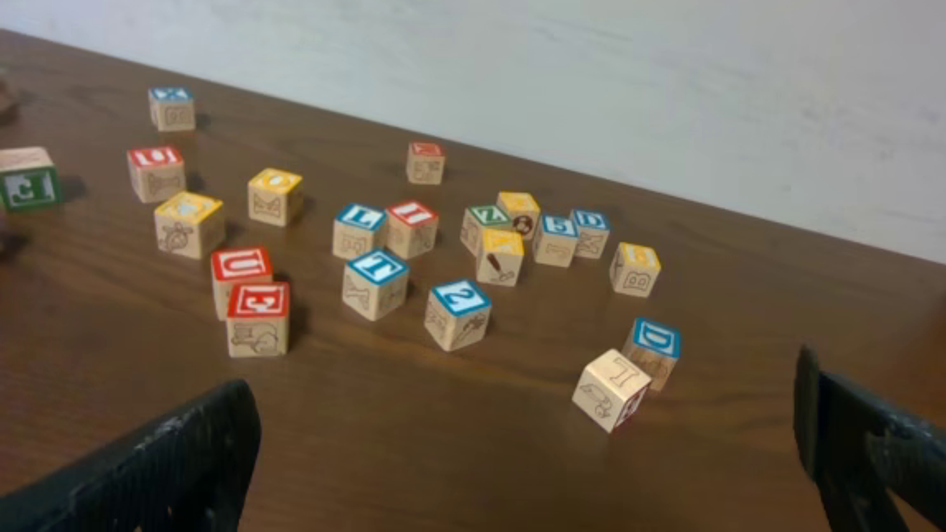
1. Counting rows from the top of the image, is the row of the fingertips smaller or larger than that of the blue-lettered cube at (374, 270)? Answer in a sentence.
The row number is larger for the fingertips.
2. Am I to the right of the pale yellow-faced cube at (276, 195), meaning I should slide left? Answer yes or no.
Yes
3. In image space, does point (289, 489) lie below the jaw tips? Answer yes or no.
Yes.
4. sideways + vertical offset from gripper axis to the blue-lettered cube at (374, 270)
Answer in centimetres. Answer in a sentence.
Aligning the claw with the blue-lettered cube at (374, 270) in the gripper frame takes 9.5 centimeters left and 9.1 centimeters down.
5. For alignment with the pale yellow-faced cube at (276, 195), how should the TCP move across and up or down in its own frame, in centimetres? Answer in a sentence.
The alignment correction needed for the pale yellow-faced cube at (276, 195) in the tool frame is 18.3 centimeters left and 6.6 centimeters down.
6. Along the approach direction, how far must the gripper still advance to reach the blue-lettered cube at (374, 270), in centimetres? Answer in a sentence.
The remaining forward travel before the fingers are even with the blue-lettered cube at (374, 270) is 22.5 centimeters.
